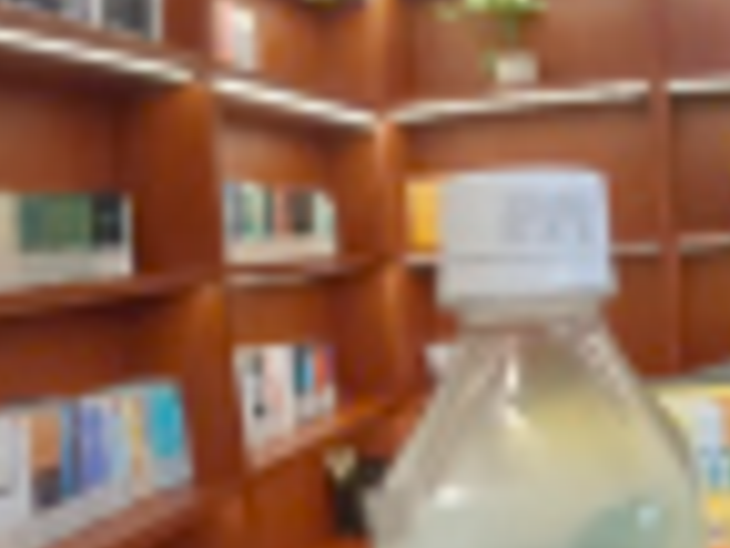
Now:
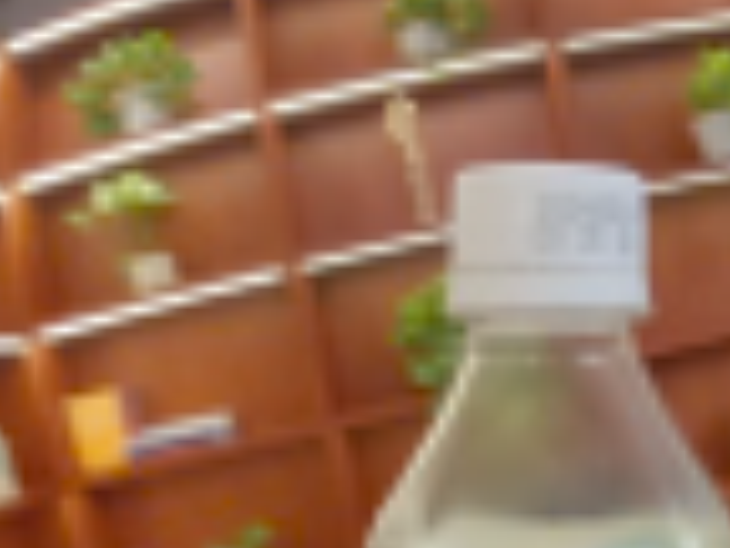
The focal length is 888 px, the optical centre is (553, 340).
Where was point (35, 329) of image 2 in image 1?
[387, 108]
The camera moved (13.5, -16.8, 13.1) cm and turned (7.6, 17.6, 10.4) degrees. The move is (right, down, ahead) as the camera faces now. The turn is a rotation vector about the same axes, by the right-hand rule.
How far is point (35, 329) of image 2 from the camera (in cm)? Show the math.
Same point in image 1: (387, 108)
Lens distortion: too large to triangulate
Depth ≈ 222.8 cm
